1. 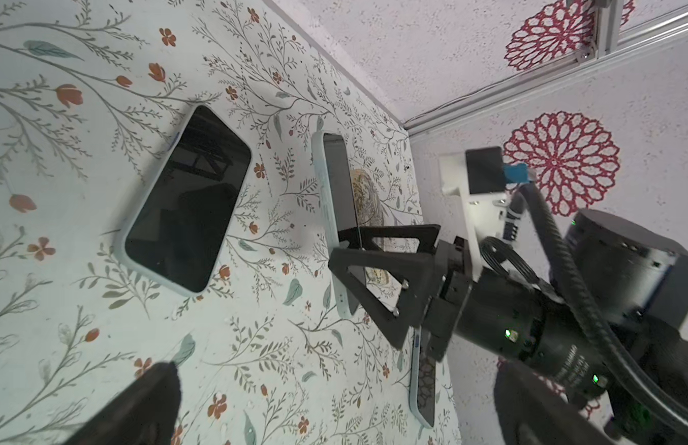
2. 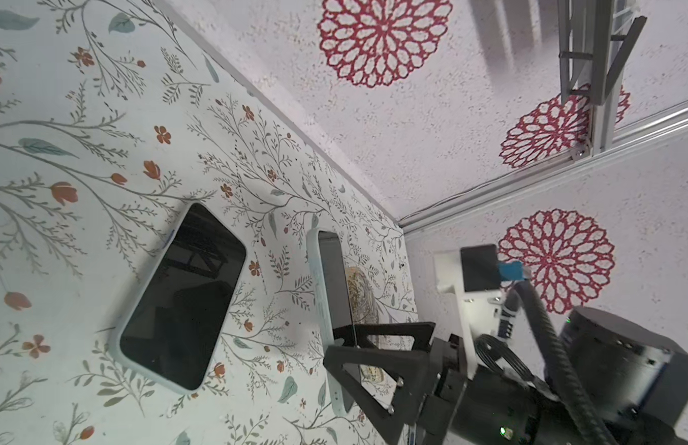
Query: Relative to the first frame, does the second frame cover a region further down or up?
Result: up
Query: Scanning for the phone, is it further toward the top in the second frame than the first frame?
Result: no
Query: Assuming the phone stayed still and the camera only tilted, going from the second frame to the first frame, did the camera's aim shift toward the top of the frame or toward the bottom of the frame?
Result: toward the bottom of the frame
